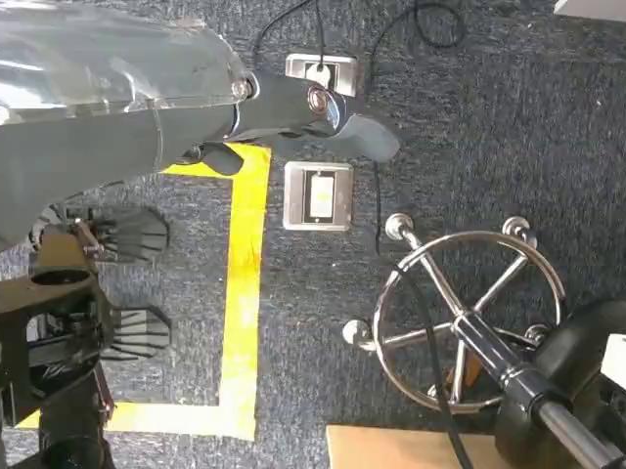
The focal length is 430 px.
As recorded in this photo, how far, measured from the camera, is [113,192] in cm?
71.6

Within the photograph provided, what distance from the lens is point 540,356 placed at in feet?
2.019

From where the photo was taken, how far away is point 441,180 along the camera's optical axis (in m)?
0.741

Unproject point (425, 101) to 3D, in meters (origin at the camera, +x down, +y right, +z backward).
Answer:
(-0.223, 0.188, -0.719)

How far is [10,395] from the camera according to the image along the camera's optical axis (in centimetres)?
27.7

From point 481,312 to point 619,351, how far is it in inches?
22.55

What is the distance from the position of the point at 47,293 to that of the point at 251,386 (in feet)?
1.757

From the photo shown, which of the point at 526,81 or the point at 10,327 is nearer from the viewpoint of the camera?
the point at 10,327

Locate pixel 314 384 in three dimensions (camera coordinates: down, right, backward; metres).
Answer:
(0.282, 0.002, -0.798)

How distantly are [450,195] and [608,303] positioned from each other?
28.4 cm

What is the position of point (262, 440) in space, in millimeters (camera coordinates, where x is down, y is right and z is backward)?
(395, -97, -806)

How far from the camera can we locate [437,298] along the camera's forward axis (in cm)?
77.5

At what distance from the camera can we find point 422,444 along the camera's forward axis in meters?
0.786

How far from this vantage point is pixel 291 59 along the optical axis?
0.696 metres

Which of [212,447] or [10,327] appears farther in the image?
[212,447]

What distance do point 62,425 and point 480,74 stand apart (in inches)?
30.37

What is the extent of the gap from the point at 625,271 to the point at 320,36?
682 mm

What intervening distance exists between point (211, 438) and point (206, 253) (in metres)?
0.360

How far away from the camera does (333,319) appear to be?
2.556 feet

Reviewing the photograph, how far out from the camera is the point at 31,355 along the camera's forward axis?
0.969ft

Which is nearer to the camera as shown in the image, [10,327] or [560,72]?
[10,327]
